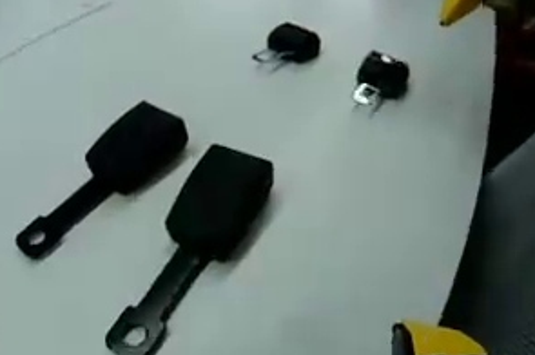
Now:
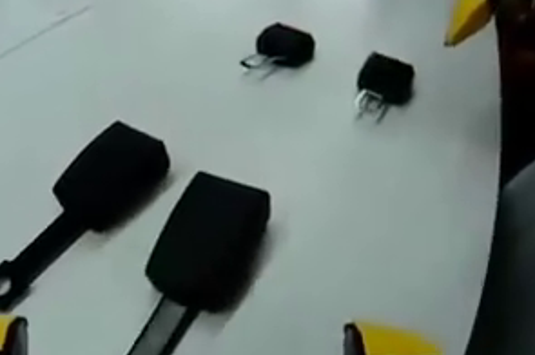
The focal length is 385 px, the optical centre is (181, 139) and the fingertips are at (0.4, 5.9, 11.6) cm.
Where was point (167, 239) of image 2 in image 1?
[184, 200]
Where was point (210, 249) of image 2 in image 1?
[220, 206]
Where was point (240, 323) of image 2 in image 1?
[245, 271]
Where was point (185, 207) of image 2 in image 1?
[200, 173]
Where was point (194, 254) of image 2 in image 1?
[207, 213]
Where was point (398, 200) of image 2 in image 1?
[387, 179]
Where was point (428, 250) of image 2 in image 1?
[412, 224]
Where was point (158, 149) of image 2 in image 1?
[179, 126]
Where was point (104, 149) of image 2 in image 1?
[131, 124]
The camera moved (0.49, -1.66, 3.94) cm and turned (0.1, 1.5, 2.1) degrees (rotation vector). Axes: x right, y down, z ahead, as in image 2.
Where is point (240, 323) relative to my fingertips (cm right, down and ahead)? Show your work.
In image 1: (245, 271)
Lens distortion: too large to triangulate
Depth by eye: about 18.4 cm
Right of the camera: about 3.1 cm
Down from the camera: about 9.7 cm
From the fingertips = (right, down, depth) - fingertips = (3.1, 9.7, 18.4) - (0.4, 5.9, 11.6) = (2.7, 3.8, 6.8) cm
Would closing now pinch that exact spot? no
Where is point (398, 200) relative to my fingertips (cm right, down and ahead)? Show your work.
In image 1: (387, 179)
Lens distortion: too large to triangulate
Depth by eye: about 22.8 cm
Right of the camera: about 14.6 cm
Down from the camera: about 4.1 cm
From the fingertips = (right, down, depth) - fingertips = (14.6, 4.1, 22.8) - (0.4, 5.9, 11.6) = (14.2, -1.8, 11.2) cm
Would closing now pinch that exact spot? no
